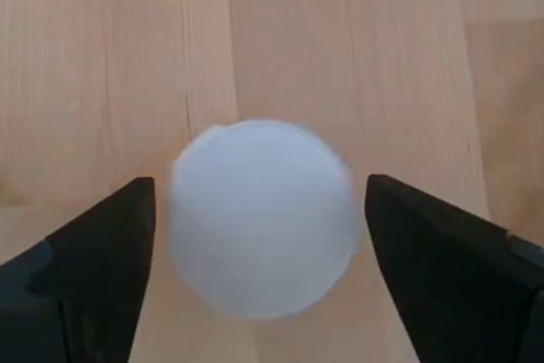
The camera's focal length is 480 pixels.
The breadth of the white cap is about 4.4 cm.
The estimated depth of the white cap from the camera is 10.9 cm.
